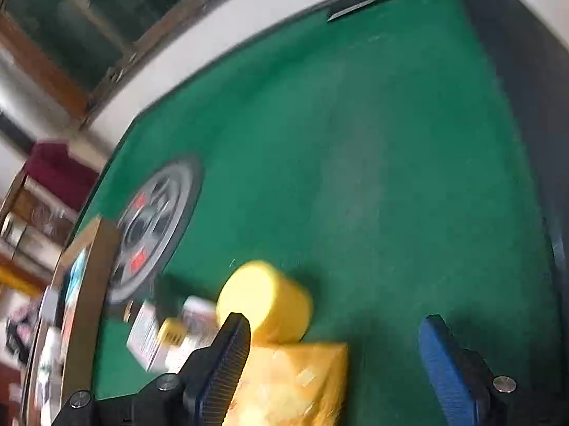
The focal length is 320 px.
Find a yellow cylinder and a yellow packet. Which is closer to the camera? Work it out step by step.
Yellow cylinder: at (267, 298), depth ≈ 14.7 cm
Yellow packet: at (285, 402), depth ≈ 12.2 cm
Compare the depths: 12.2 < 14.7
Closer: yellow packet
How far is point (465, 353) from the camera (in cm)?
8.6
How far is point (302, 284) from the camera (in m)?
0.184
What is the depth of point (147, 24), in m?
1.196
